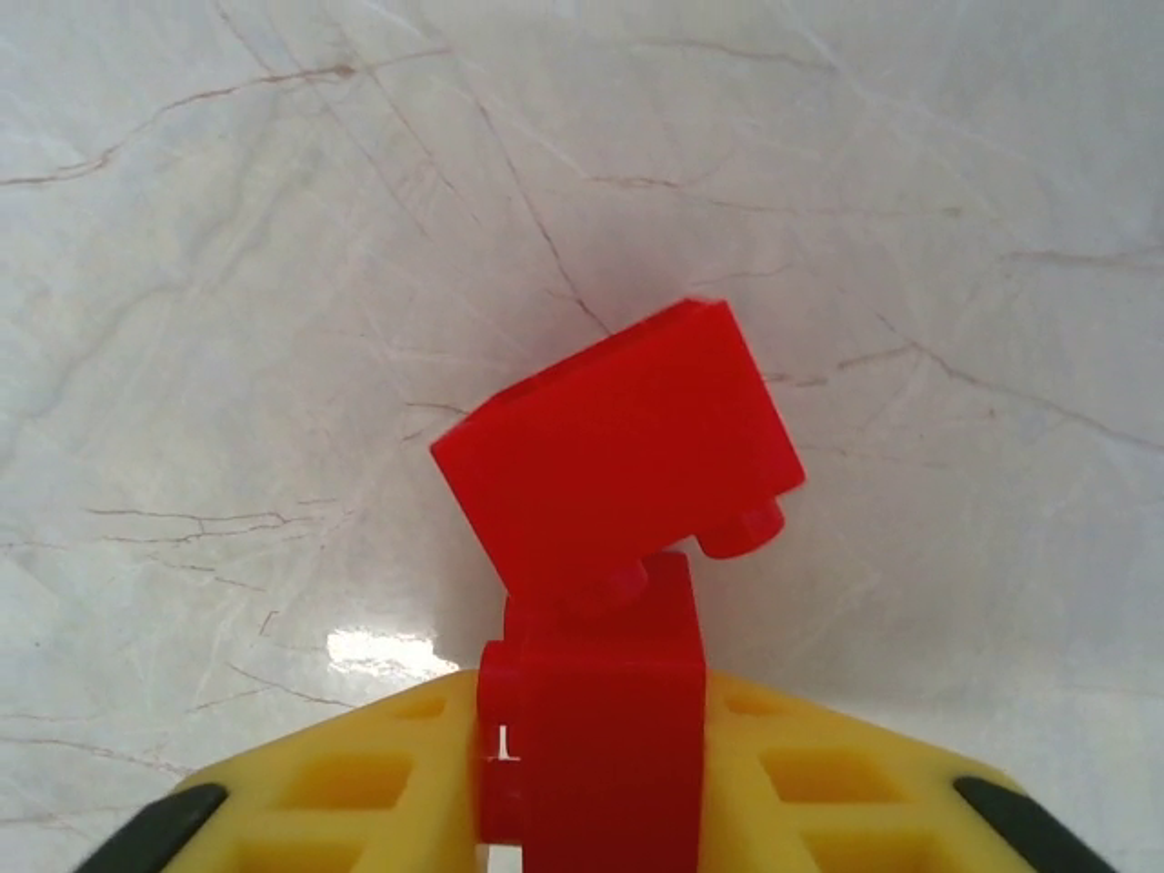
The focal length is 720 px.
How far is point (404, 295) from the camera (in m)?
0.098
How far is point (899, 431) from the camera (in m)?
0.096
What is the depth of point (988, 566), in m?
0.099
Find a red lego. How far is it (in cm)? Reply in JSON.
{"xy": [644, 444], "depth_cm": 6.8}
